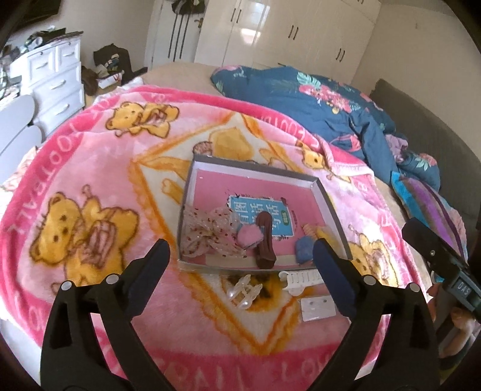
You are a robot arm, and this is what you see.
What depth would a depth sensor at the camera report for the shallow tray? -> 26.6 cm.
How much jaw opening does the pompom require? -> About 4.2 cm across.
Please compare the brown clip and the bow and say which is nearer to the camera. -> The bow, by the look of it.
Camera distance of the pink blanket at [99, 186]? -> Somewhere near 27.8 cm.
